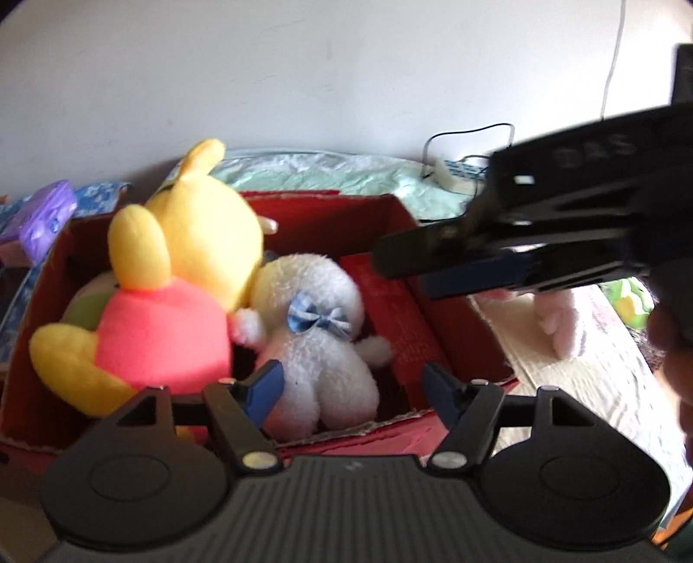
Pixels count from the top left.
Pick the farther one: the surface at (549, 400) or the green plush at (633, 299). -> green plush at (633, 299)
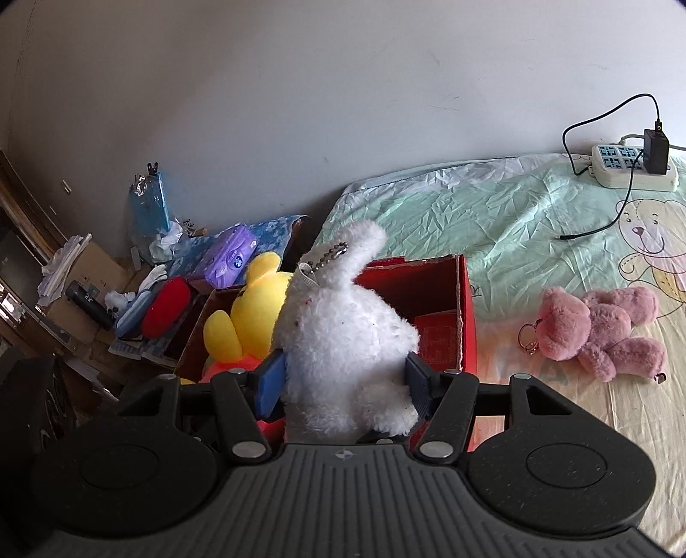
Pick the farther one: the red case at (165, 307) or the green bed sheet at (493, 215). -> red case
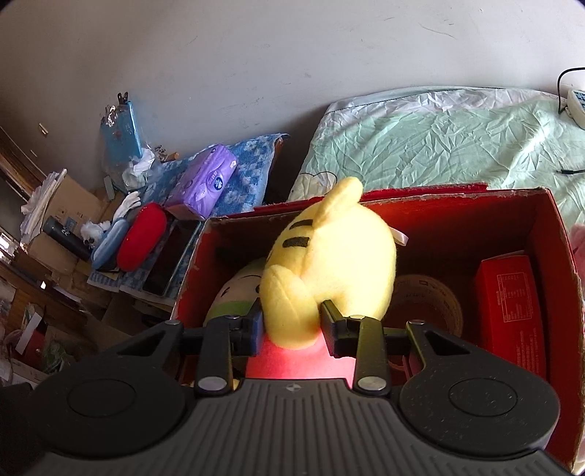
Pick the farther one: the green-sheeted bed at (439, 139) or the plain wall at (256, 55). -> plain wall
